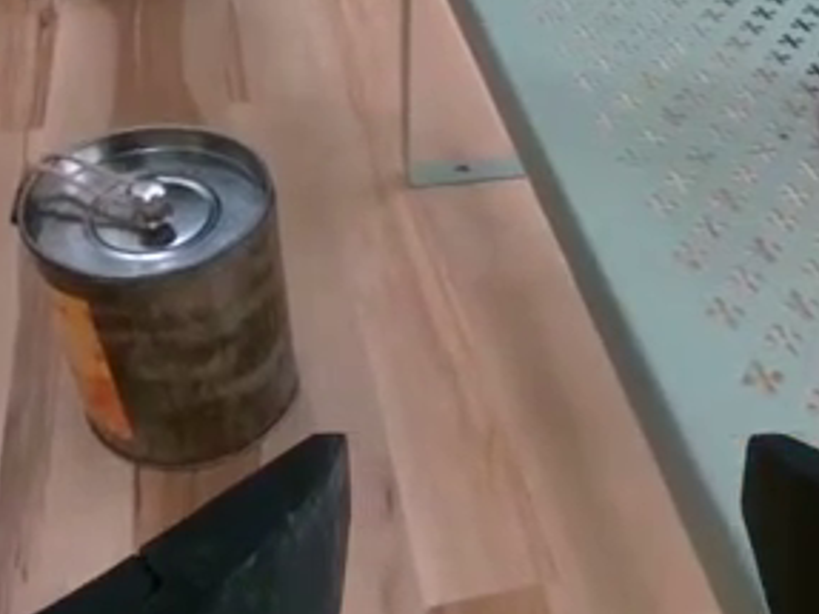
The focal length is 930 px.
[request] Can you estimate how long the tin at (146, 209) is? Measure in cm.
[reply] 11 centimeters
[request] Planning a pinch grasp: is the tin at (146, 209) narrower than the 4 centimeters finger gap?
[reply] no
[request] Looking at this photo, what's the depth of the tin at (146, 209)? Measure in cm.
[reply] 28 centimeters
